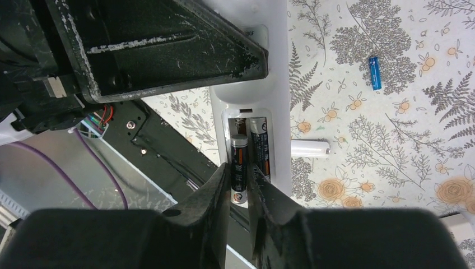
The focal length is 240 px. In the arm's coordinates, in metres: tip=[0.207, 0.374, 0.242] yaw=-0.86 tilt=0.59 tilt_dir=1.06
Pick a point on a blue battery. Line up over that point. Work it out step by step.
Blue battery: at (373, 60)
Going straight down, the gripper lands at: (238, 167)
Error right in the picture ≈ 0.125 m
Error up in the picture ≈ 0.058 m
Picture right, in the arm's axes = (cos(yaw), sin(yaw)) = (cos(-0.86), sin(-0.86)) = (0.652, -0.758)
Picture up, in the arm's axes = (-sin(yaw), cos(yaw)) = (0.758, 0.652)
Move = error right * picture right + error up * picture up = 0.125 * (0.652, -0.758) + 0.058 * (0.758, 0.652) = (0.125, -0.057) m
Target = tip + move = (0.207, 0.374) + (0.125, -0.057) = (0.332, 0.317) m
Length of the move = sqrt(0.125^2 + (-0.057)^2) = 0.137 m
Lined up before the move (within 0.02 m)? 0.137 >= 0.02, so no
